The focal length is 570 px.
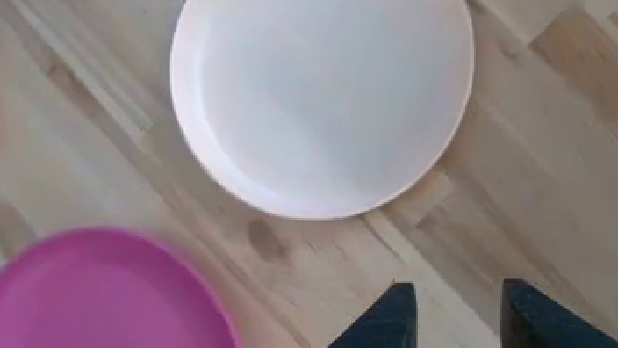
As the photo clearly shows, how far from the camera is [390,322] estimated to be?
8.3cm

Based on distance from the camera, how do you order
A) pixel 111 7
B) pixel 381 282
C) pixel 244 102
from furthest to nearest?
pixel 111 7, pixel 244 102, pixel 381 282

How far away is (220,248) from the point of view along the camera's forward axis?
378 mm

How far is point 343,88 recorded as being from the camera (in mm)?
360

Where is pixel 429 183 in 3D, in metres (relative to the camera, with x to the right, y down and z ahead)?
(0.074, 0.006, 0.340)

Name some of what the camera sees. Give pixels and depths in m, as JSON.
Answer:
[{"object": "peach plate", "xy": [322, 58], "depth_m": 0.366}]

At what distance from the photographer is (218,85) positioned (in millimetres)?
384

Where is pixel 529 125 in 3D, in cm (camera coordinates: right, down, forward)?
(13.1, -2.9, 32.4)

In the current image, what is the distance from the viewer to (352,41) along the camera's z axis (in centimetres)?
36.1

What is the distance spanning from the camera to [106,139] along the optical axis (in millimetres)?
410

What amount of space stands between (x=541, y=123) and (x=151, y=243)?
9.75 inches

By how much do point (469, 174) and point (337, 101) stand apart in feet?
0.308

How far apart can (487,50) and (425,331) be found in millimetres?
174

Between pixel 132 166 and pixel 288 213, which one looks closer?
pixel 288 213

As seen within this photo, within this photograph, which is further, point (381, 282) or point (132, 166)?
point (132, 166)

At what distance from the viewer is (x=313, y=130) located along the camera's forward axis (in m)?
0.363

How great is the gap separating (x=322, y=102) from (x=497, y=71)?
0.110 m

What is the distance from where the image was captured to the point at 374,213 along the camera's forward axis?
1.143ft
